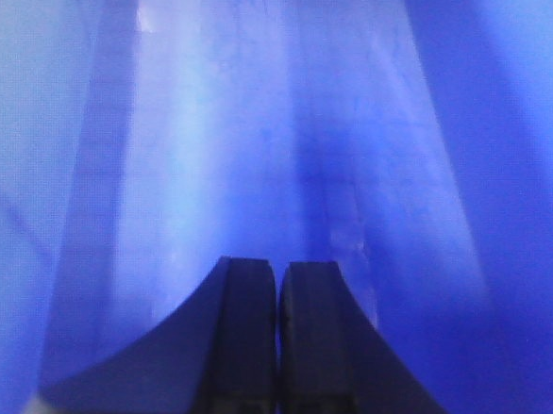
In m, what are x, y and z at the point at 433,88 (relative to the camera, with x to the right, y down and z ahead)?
(0.150, -0.113, 0.443)

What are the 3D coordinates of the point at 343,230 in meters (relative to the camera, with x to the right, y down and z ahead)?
(0.052, 0.018, 0.361)

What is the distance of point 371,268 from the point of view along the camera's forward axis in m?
0.351

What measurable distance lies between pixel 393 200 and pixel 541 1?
17.2 centimetres

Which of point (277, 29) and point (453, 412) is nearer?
point (453, 412)

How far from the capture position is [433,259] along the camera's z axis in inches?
14.33

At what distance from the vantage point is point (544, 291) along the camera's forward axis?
311 millimetres

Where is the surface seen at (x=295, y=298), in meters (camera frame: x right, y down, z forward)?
(0.004, 0.018, 0.092)

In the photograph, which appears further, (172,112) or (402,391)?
(172,112)

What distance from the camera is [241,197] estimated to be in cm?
35.8

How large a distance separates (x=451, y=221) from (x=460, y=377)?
120 mm

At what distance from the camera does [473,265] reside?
36.7cm

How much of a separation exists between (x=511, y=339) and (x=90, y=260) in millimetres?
296

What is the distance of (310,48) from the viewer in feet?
1.474

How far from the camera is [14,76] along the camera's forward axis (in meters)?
0.236

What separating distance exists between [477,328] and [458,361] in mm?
30

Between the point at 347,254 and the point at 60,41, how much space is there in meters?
0.252

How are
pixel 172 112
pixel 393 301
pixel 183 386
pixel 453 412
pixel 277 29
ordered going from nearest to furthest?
pixel 183 386 → pixel 453 412 → pixel 393 301 → pixel 172 112 → pixel 277 29

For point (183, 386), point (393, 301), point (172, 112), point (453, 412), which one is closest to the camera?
point (183, 386)

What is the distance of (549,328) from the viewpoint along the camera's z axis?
30.8cm

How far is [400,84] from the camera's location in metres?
0.448

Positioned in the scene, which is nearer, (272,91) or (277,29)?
(272,91)

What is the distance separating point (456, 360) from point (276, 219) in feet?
0.520
